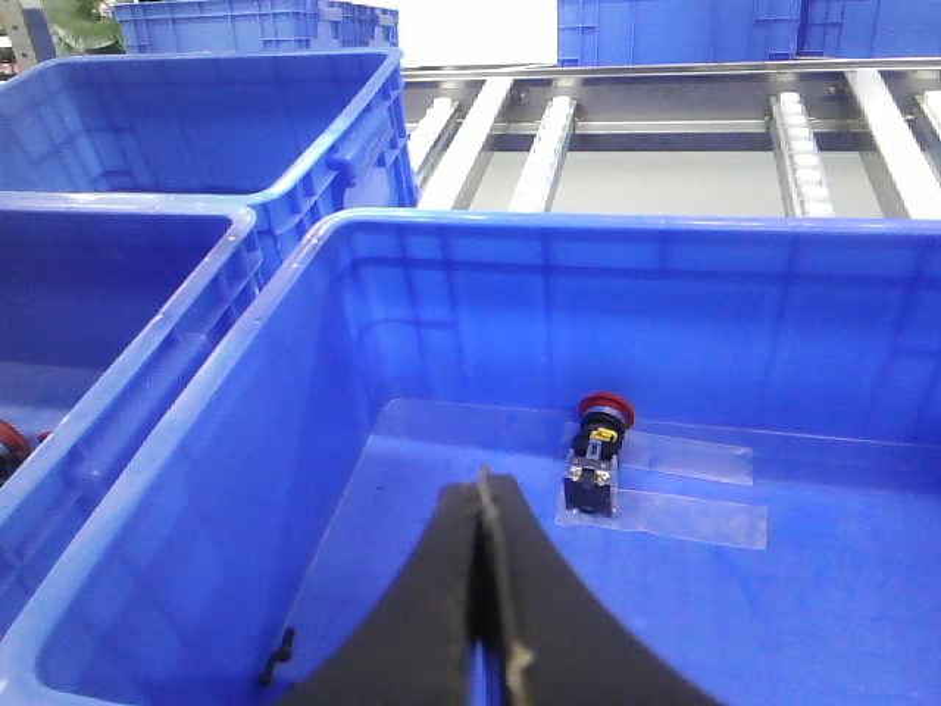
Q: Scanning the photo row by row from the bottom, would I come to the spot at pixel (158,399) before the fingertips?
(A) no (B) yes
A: (A) no
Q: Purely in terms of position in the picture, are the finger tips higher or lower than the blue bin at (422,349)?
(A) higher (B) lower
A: (B) lower
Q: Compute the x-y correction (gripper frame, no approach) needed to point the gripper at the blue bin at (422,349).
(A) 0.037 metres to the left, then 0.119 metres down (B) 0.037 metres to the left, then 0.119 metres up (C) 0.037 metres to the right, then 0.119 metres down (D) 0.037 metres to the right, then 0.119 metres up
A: (A) 0.037 metres to the left, then 0.119 metres down
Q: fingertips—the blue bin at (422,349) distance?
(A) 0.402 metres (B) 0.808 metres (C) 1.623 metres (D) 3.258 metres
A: (A) 0.402 metres
